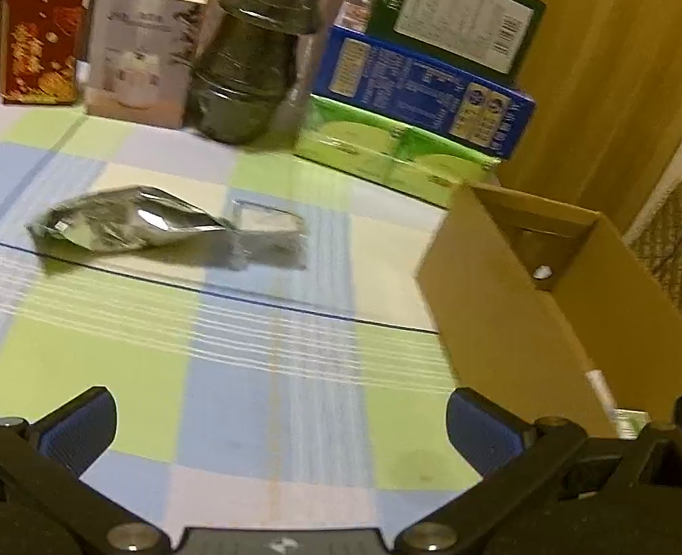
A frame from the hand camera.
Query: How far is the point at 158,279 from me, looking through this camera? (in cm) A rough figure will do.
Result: 43 cm
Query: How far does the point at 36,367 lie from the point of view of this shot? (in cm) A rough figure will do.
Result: 32 cm
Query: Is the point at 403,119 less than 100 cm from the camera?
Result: yes
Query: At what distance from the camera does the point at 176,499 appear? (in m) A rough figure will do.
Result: 0.29 m
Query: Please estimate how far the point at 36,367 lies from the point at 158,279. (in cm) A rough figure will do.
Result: 14 cm
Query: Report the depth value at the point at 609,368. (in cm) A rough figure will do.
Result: 52 cm
